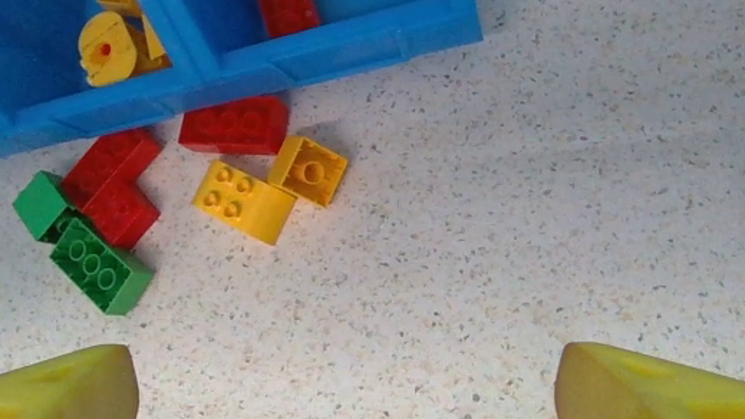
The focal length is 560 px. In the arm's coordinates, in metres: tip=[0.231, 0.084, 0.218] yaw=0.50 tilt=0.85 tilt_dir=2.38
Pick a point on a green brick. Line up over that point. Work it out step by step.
Green brick: at (106, 273)
Where the gripper would land: (483, 364)
Gap right in the picture ≈ -0.222 m
Gap up in the picture ≈ 0.055 m
Picture right, in the arm's axes = (cos(yaw), sin(yaw)) = (cos(0.50), sin(0.50)) = (0.878, 0.479)
Picture up, in the arm's axes = (-sin(yaw), cos(yaw)) = (-0.479, 0.878)
Move = gap right × picture right + gap up × picture up = -0.222 × (0.878, 0.479) + 0.055 × (-0.479, 0.878) = (-0.221, -0.058) m
New position = tip + move = (0.231, 0.084) + (-0.221, -0.058) = (0.010, 0.026) m
Distance to move = √((-0.221)² + (-0.058)²) = 0.228 m
Lined up before moving (within 0.02 m)? 0.228 ≥ 0.02, so no
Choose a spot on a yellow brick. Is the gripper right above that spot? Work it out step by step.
Yellow brick: at (230, 195)
Where the gripper would land: (483, 364)
Gap right in the picture ≈ -0.134 m
Gap up in the picture ≈ 0.095 m
Picture right, in the arm's axes = (cos(yaw), sin(yaw)) = (cos(0.50), sin(0.50)) = (0.878, 0.479)
Picture up, in the arm's axes = (-sin(yaw), cos(yaw)) = (-0.479, 0.878)
Move = gap right × picture right + gap up × picture up = -0.134 × (0.878, 0.479) + 0.095 × (-0.479, 0.878) = (-0.163, 0.019) m
New position = tip + move = (0.231, 0.084) + (-0.163, 0.019) = (0.068, 0.103) m
Distance to move = √((-0.163)² + 0.019²) = 0.164 m
Lined up (within 0.02 m)? 0.164 ≥ 0.02, so no
